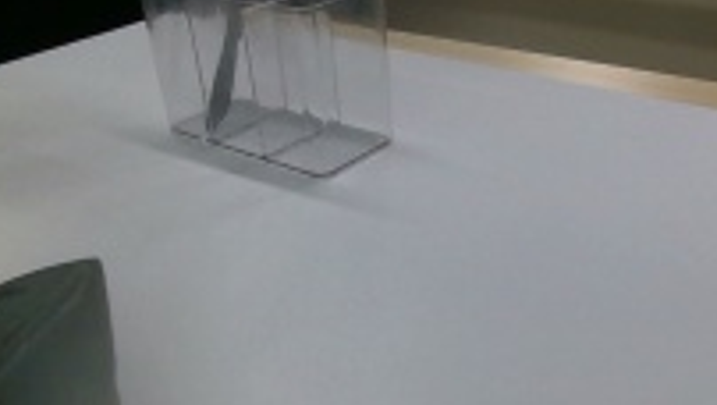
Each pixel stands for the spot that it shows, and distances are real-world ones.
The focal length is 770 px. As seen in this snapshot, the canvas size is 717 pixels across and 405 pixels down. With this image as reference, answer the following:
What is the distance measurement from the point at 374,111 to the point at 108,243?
0.479 feet

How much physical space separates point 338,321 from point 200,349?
50 millimetres

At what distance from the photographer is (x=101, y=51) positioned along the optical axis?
62.4 centimetres

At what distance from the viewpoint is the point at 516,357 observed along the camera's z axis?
25.5 centimetres

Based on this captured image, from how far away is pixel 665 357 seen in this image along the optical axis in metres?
0.247

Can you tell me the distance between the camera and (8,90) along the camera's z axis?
55.9 centimetres

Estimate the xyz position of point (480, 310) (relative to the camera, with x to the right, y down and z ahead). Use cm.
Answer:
(4.5, 4.0, 28.0)

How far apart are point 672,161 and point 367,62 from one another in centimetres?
15.9

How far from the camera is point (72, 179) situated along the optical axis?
0.412 metres

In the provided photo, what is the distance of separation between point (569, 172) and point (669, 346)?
0.135 meters

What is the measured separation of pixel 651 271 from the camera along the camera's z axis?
0.290 metres

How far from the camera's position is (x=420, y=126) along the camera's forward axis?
436 mm

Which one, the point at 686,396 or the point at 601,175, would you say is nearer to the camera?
the point at 686,396

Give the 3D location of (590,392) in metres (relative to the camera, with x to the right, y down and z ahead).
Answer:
(0.073, 0.060, 0.236)

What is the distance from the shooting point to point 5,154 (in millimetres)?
453

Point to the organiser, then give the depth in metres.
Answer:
(264, 51), 0.372 metres

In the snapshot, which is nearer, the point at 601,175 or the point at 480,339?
the point at 480,339
